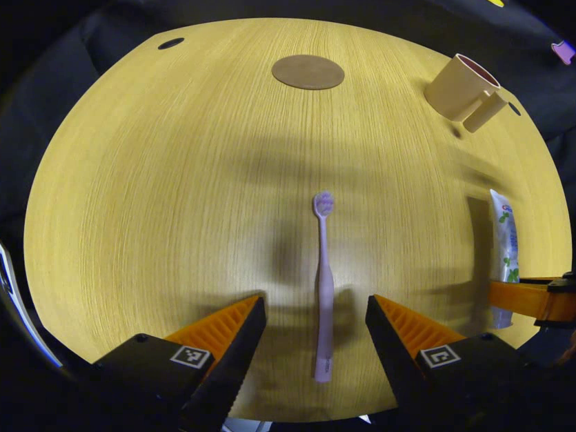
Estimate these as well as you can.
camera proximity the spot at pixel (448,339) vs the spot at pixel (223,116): The spot at pixel (448,339).
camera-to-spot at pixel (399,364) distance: 8 centimetres.
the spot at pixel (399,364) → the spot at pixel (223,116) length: 27 centimetres.
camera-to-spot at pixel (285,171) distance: 19 centimetres.
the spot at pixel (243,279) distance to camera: 17 centimetres.
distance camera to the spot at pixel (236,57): 24 centimetres.
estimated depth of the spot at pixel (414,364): 6 centimetres.
